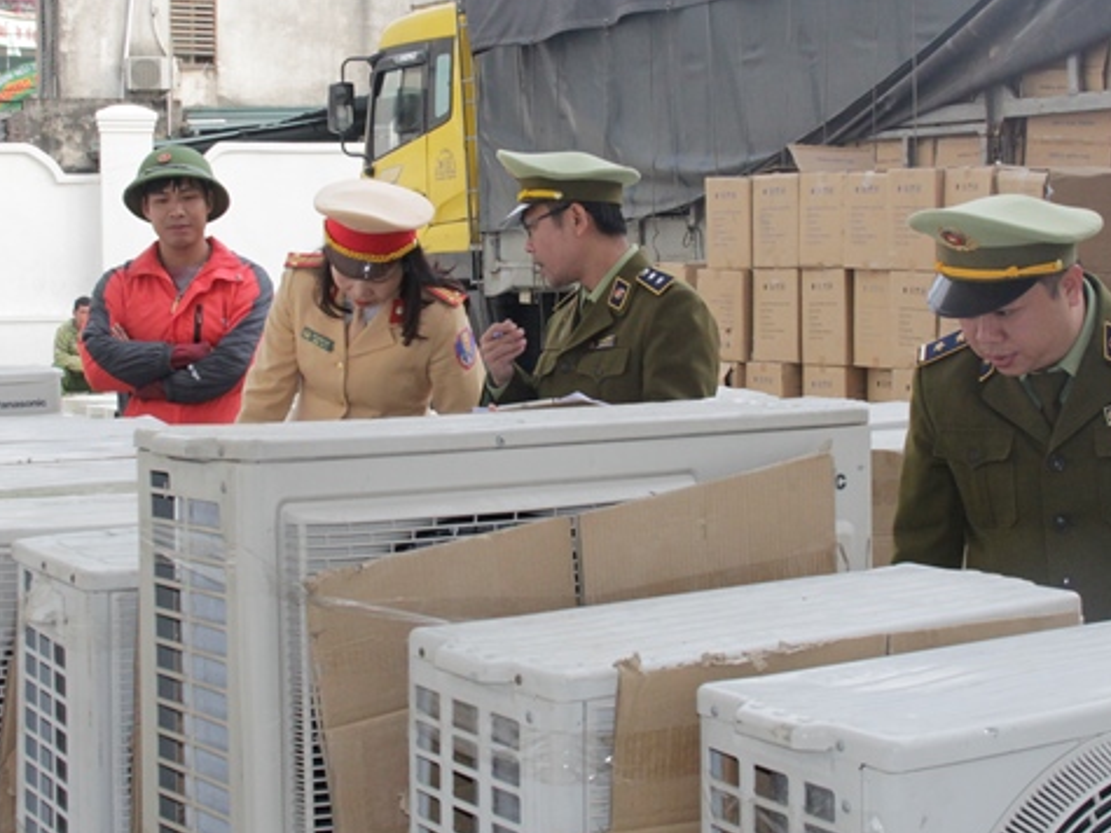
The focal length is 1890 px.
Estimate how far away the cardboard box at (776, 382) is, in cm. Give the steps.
Edge pixels: (744, 378), (801, 380)
True size ≈ 27.2 cm
Size in pixels = √((801 - 744)² + (380 - 378)²) = 57 px
Distance = focal length · true size / size in pixels = 1890 · 27.2 / 57 = 901.9 cm
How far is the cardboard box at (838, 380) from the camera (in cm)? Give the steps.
Edge pixels: (801, 381), (866, 383)
True size ≈ 29.8 cm
Size in pixels = √((866 - 801)² + (383 - 381)²) = 65 px
Distance = focal length · true size / size in pixels = 1890 · 29.8 / 65 = 866.5 cm
